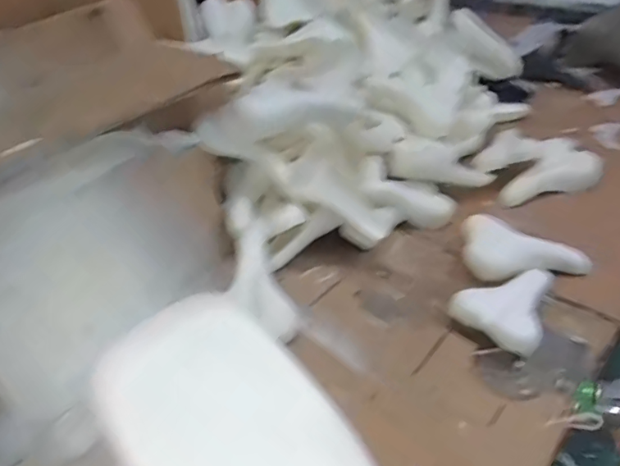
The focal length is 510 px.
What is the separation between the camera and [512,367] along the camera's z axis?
0.891 m

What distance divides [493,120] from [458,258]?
2.011 ft

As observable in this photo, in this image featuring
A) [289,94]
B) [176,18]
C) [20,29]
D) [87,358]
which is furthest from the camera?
[176,18]

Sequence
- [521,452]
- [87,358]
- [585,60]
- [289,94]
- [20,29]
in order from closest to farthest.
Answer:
1. [521,452]
2. [87,358]
3. [289,94]
4. [20,29]
5. [585,60]

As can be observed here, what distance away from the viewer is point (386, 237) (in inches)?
45.57

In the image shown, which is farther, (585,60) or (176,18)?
(585,60)

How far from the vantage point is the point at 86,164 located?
0.877 meters

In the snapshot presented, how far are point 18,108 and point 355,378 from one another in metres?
0.699

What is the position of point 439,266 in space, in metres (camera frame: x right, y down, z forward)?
(0.288, 0.074, 1.131)

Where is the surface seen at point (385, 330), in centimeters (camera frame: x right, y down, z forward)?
(14.0, 18.1, 94.9)

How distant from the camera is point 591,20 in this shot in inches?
68.74

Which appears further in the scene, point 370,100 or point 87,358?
point 370,100

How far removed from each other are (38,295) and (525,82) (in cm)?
142.5

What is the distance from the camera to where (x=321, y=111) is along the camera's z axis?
104.1 centimetres

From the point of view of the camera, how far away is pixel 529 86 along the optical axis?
61.19 inches

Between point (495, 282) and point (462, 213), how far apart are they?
0.212 meters

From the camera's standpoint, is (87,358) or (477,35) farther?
(477,35)

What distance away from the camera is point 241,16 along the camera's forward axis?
4.636ft

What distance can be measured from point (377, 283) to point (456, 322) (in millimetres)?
229

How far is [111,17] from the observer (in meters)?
1.226

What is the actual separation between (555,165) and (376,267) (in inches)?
21.39

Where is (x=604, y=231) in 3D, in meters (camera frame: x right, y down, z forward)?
(0.705, -0.003, 1.222)

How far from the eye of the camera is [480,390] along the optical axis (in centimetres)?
87.4
